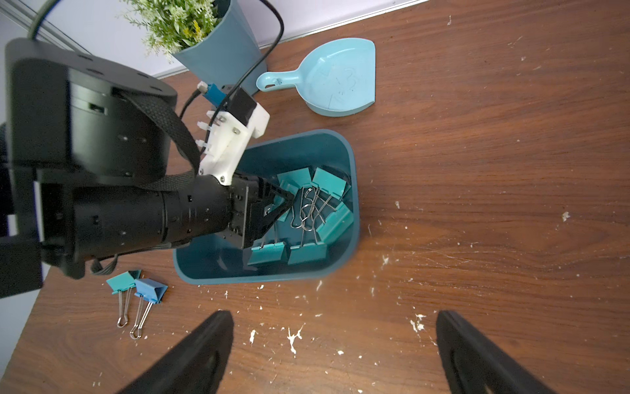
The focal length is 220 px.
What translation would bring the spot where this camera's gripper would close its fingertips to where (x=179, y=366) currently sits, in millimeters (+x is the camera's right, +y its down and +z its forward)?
(-44, -3, -29)

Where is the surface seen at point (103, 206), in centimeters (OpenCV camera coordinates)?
(-14.3, 0.6, 14.5)

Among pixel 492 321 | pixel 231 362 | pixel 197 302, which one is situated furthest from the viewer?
pixel 197 302

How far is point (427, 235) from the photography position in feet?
0.866

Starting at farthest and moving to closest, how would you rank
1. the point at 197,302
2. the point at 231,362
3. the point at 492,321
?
1. the point at 197,302
2. the point at 231,362
3. the point at 492,321

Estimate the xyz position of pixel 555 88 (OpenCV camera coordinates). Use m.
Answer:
(0.294, -0.128, 0.276)

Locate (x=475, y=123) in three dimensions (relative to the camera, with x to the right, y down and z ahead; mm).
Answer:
(204, -91, 292)

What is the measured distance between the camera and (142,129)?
13.8cm

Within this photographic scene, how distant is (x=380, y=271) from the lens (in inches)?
10.51

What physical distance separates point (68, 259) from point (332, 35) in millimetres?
490

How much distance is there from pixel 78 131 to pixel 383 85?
1.185ft

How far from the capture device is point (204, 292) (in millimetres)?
335

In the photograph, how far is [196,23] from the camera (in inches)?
12.27

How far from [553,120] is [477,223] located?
0.152 meters

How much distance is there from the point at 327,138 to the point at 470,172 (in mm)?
180

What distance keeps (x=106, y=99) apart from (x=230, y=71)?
301 millimetres

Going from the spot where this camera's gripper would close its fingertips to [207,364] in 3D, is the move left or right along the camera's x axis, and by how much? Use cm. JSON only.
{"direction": "left", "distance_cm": 3.9}

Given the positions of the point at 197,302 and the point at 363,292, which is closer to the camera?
the point at 363,292

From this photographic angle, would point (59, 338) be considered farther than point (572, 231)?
Yes

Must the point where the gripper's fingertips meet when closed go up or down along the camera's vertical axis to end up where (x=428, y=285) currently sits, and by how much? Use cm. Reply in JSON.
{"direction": "down", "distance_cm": 4.1}

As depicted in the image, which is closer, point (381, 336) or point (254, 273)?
point (381, 336)

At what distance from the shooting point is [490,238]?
243 millimetres

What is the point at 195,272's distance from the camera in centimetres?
29.0

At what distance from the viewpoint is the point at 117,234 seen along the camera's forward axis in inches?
5.96

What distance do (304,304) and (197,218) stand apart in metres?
0.164

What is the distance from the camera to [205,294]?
13.10 inches

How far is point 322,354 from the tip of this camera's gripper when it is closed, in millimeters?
201
